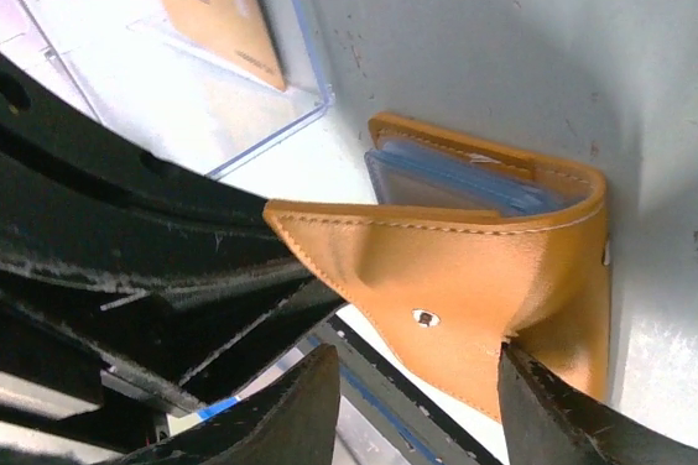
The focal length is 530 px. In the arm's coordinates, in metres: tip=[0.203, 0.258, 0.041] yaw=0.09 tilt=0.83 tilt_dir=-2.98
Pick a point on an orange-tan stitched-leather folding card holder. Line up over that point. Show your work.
Orange-tan stitched-leather folding card holder: at (465, 281)
Spot straight below the gripper: (439, 335)
Error right in the picture: about 0.008 m
Error up in the picture: about 0.033 m
Picture right, in the arm's axes = (cos(yaw), sin(yaw)) = (cos(0.09), sin(0.09)) = (0.996, 0.090)
Picture up, in the arm's axes = (-sin(yaw), cos(yaw)) = (-0.090, 0.996)
Move = error right * picture right + error up * picture up = 0.008 * (0.996, 0.090) + 0.033 * (-0.090, 0.996) = (0.005, 0.034) m
Target = tip + move = (0.203, 0.258) + (0.005, 0.034) = (0.208, 0.292) m
Length of the move = sqrt(0.005^2 + 0.034^2) = 0.034 m
Lined up before moving (within 0.02 m)? 0.034 >= 0.02, so no
